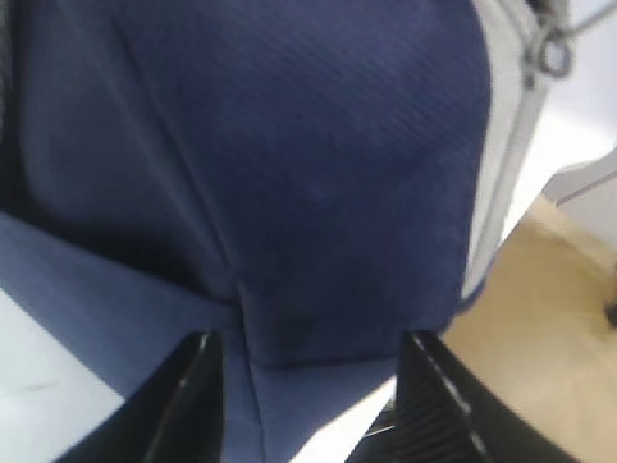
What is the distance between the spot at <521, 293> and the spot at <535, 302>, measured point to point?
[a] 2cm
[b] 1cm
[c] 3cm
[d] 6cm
[c] 3cm
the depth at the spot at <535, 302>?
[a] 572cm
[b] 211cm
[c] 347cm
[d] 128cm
[d] 128cm
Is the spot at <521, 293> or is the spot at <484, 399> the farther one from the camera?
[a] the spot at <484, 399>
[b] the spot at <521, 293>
[b] the spot at <521, 293>
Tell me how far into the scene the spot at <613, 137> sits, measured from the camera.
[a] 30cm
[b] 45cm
[b] 45cm
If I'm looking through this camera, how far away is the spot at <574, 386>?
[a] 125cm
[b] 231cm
[a] 125cm
